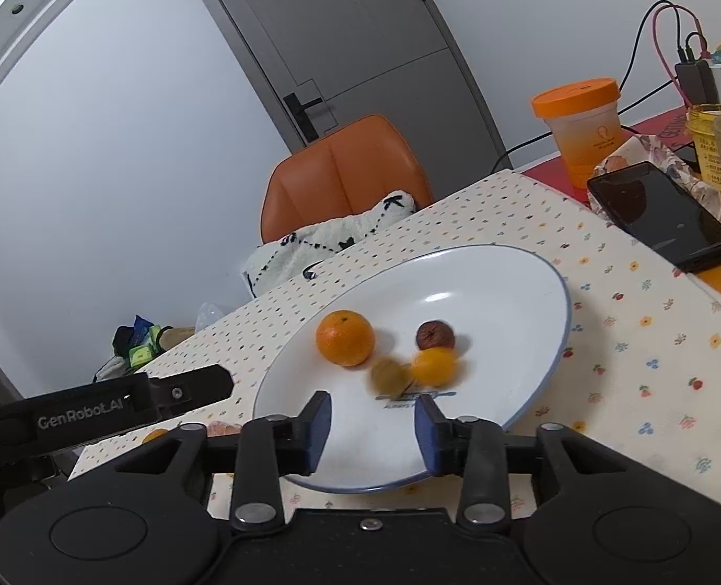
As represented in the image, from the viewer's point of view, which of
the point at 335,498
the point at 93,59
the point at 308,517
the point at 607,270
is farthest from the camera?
the point at 93,59

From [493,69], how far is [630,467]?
1609 millimetres

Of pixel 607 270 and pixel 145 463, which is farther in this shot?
pixel 607 270

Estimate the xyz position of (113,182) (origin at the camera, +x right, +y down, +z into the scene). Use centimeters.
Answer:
(-123.0, -55.4, 160.4)

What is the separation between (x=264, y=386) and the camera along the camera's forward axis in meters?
0.260

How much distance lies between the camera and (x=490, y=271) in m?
0.261

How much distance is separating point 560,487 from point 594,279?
220 mm

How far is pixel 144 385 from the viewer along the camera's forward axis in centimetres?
12.7

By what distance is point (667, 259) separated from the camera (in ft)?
0.625

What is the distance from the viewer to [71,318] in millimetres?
1856

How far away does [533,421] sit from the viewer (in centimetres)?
17.4

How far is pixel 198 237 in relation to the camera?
1.758 meters

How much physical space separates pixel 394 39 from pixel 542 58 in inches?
29.67

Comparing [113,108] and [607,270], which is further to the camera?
[113,108]

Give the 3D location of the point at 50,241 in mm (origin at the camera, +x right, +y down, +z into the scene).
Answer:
(-1746, -303, 1669)

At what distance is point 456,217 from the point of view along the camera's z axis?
45.6 centimetres

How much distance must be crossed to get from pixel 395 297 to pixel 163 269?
1.816 meters

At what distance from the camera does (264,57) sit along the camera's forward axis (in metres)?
1.444

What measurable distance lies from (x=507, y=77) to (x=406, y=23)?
550 mm

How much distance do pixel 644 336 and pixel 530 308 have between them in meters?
0.072

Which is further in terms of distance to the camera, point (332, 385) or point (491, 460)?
point (332, 385)

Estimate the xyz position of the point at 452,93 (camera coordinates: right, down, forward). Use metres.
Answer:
(0.407, -0.900, 1.562)

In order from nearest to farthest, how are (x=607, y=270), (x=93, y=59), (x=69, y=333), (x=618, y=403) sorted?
1. (x=618, y=403)
2. (x=607, y=270)
3. (x=93, y=59)
4. (x=69, y=333)
